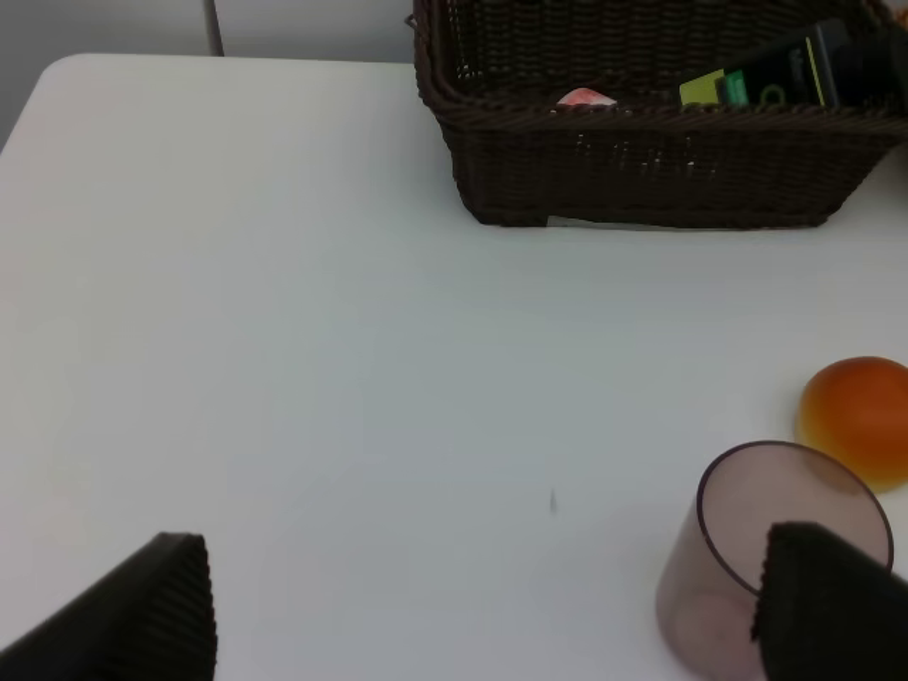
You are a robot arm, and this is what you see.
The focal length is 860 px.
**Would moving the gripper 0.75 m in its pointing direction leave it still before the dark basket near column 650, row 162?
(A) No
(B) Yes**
(A) No

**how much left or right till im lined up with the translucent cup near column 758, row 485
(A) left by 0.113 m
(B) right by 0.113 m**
(B) right by 0.113 m

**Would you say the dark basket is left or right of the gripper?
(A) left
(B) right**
(B) right

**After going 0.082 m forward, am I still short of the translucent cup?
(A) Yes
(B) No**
(A) Yes

